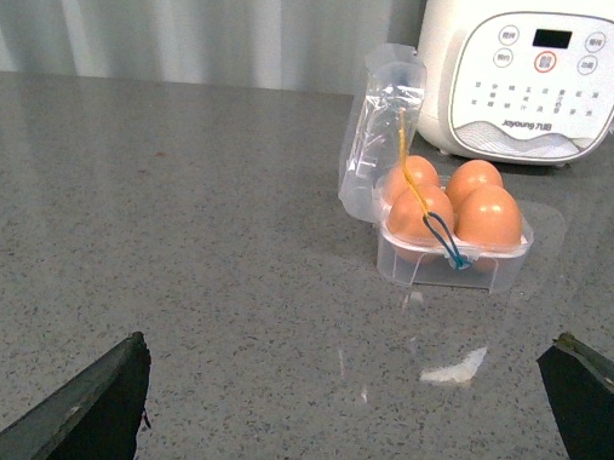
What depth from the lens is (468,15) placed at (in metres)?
0.450

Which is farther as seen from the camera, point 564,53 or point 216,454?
point 564,53

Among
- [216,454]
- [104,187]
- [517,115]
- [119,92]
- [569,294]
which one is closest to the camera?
[216,454]

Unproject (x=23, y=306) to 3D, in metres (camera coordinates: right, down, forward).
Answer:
(-0.171, 0.046, 0.287)

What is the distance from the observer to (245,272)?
0.329 metres

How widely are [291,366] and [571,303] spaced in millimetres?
197

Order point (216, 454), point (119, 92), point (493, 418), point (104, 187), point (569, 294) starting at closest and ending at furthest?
point (216, 454) < point (493, 418) < point (569, 294) < point (104, 187) < point (119, 92)

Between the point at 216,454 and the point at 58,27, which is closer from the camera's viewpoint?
the point at 216,454

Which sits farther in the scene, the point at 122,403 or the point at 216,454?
the point at 216,454

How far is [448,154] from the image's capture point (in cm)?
53.7

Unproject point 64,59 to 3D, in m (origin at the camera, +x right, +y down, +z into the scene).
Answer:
(-0.382, -0.268, 0.764)

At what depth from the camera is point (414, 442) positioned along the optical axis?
0.720 feet

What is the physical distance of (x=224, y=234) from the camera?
37.3cm

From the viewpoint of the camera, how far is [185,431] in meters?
0.218

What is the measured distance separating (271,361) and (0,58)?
775 millimetres

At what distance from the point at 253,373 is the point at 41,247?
19.8 cm

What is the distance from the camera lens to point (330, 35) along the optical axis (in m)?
0.722

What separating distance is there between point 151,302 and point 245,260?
2.87 inches

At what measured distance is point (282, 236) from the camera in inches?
14.69

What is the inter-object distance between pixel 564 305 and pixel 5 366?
33.6 centimetres

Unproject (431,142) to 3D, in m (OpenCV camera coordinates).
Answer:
(0.136, -0.096, 0.534)

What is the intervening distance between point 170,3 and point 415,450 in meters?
0.708

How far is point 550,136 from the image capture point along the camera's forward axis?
47.2 centimetres
